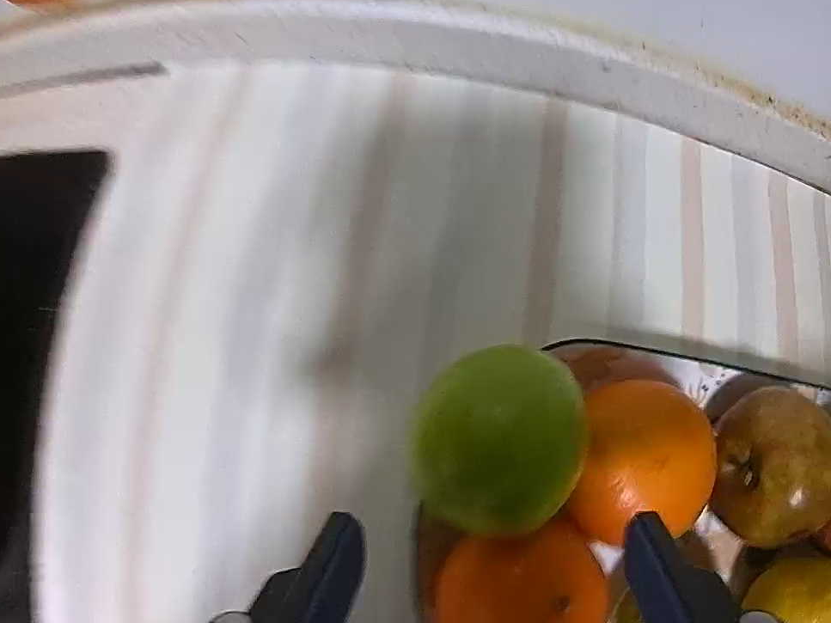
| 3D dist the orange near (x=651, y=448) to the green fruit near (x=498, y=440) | 2.6 in |
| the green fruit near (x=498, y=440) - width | 2.1 in |
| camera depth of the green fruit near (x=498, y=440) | 5.8 in |
